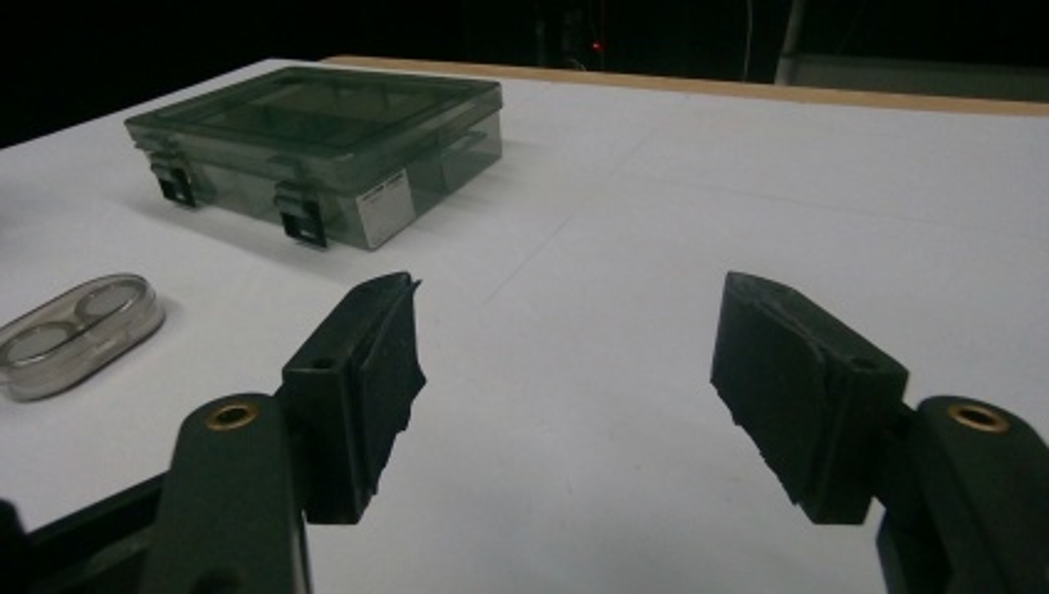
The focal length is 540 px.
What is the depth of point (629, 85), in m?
0.48
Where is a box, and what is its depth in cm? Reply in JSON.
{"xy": [330, 152], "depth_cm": 24.9}
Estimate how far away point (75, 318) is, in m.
0.22
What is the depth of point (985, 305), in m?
0.21
